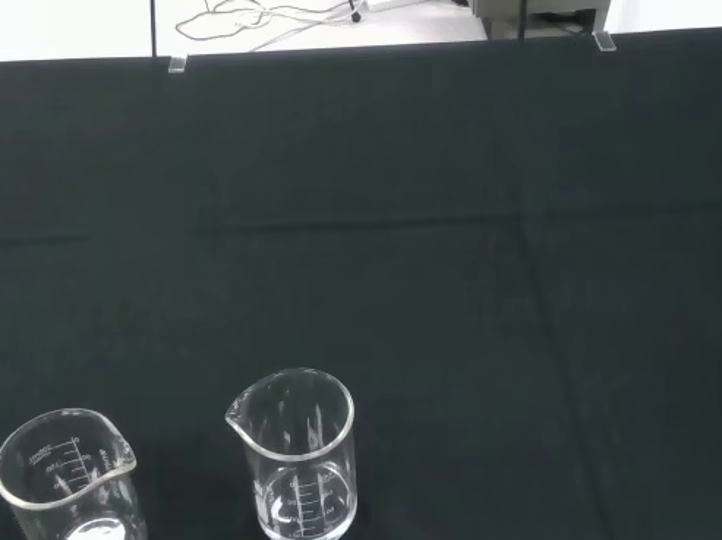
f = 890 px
(1) I'd like the distance from the camera to point 283,60.
Solution: 103.2 cm
(2) I'd like the distance from the camera to point 233,240.
Solution: 78.6 cm
(3) I'd like the distance from the camera to point 173,73.
Solution: 101.1 cm
